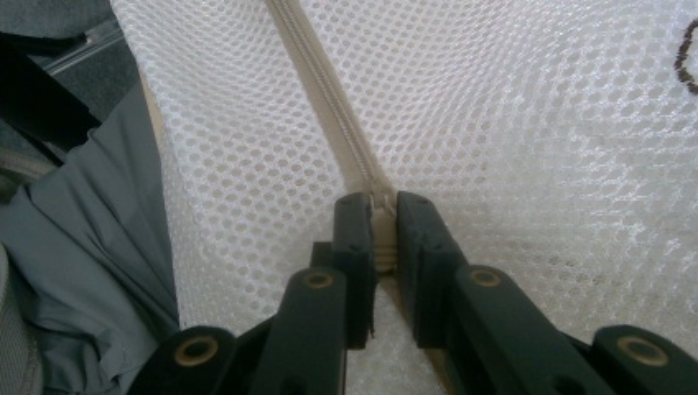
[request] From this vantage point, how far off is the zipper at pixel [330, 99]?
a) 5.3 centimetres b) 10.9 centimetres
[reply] b
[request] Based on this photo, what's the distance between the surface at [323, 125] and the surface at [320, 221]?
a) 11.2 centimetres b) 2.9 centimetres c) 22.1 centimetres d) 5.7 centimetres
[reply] b
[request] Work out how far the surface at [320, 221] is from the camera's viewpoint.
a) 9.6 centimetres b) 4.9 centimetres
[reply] a
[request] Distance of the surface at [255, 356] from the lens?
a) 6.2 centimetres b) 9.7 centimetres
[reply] a
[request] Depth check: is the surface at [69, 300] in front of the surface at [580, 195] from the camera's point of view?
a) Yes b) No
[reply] b
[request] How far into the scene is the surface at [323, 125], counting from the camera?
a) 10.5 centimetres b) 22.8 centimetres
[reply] a
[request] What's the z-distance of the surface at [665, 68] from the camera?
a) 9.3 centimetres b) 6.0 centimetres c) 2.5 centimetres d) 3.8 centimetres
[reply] a
